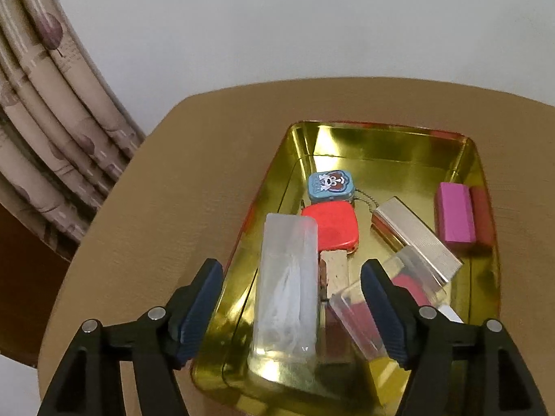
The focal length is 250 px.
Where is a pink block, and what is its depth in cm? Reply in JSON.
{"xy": [453, 209], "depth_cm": 17.3}
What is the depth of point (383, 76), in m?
0.354
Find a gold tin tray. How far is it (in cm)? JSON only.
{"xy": [347, 402], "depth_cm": 12.4}
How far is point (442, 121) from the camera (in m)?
0.257
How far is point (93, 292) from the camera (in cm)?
23.2
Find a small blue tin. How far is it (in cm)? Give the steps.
Position in the image: (334, 185)
Edge pixels: (308, 187), (354, 185)
Apparent span = sqrt((354 - 308)^2 + (187 - 185)^2) = 46 px
True span: about 4.0 cm
Depth = focal length * true span / apparent span = 250 * 4.0 / 46 = 21.7 cm
